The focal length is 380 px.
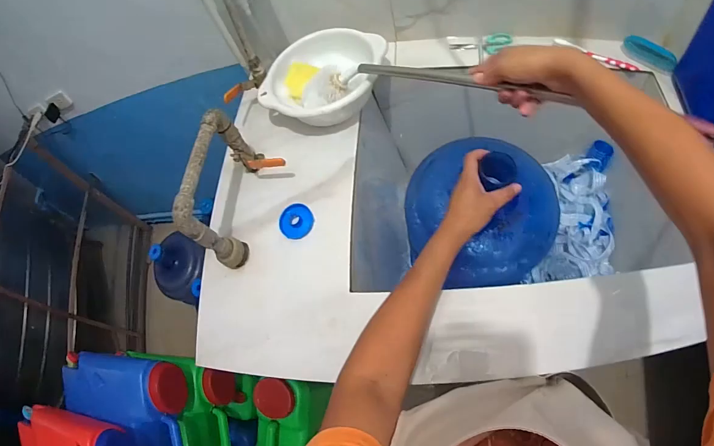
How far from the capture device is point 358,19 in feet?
2.127

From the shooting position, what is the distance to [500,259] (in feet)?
1.737

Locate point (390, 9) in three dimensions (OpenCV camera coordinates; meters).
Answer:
(0.044, -0.397, 0.624)

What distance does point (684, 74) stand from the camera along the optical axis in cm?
45.9

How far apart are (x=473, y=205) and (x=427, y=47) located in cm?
38.8

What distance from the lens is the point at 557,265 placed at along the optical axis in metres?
0.800

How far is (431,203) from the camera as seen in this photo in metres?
0.571

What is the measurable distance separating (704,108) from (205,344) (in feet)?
3.001

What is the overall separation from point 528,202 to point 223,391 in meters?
0.881

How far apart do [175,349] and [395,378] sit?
1.592m

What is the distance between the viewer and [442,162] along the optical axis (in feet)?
1.958

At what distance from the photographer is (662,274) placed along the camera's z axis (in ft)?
1.387

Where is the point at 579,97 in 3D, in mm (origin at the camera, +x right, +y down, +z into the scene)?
(202, -118, 291)

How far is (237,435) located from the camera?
1.038 meters

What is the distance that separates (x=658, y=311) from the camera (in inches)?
15.71

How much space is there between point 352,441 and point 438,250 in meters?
0.254

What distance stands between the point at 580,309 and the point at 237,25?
686mm

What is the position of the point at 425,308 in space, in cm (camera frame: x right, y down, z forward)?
(7.5, 9.7, 41.6)
